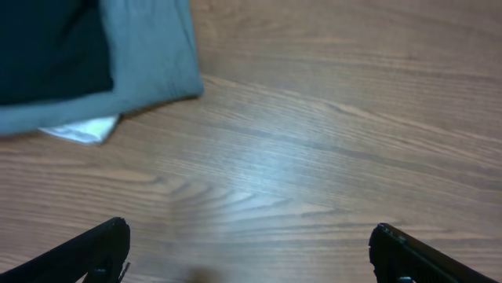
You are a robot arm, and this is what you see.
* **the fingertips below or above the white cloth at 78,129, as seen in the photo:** below
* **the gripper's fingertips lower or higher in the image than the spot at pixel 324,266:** higher
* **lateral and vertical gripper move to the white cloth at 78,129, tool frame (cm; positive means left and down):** [+21.2, +5.0]
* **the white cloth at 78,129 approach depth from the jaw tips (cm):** 21.3
